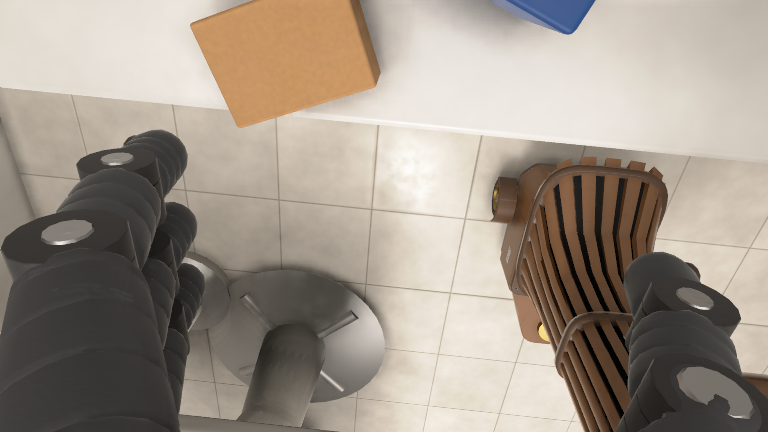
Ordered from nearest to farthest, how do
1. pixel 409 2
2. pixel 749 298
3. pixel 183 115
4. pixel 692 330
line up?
pixel 692 330 < pixel 409 2 < pixel 183 115 < pixel 749 298

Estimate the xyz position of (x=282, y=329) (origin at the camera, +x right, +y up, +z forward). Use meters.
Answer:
(-0.387, -0.432, 1.652)

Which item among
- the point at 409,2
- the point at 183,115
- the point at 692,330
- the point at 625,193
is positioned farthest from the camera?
the point at 183,115

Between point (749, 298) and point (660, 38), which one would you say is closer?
point (660, 38)

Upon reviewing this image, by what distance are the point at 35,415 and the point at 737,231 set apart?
6.036 feet

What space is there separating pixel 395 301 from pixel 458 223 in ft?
1.34

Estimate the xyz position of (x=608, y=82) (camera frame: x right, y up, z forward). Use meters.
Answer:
(0.209, 0.124, 0.403)

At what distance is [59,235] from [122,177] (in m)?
0.03

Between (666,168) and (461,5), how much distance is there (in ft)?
4.14

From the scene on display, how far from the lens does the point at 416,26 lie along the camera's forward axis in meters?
0.39

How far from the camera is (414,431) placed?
2.02 metres

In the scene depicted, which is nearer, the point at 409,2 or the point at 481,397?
the point at 409,2

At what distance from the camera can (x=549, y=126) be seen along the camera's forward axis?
1.397 feet

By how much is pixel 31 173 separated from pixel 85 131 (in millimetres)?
290

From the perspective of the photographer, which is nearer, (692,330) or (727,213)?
(692,330)

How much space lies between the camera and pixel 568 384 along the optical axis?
3.070 ft

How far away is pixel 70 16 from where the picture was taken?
40.4cm

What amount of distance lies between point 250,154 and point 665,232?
55.15 inches

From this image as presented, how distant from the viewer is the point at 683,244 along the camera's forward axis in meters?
1.47

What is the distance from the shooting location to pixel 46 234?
7.0cm

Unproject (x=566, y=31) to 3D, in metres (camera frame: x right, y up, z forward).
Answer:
(0.113, 0.114, 0.268)

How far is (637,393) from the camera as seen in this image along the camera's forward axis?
0.09 metres

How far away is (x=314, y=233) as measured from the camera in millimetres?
1539
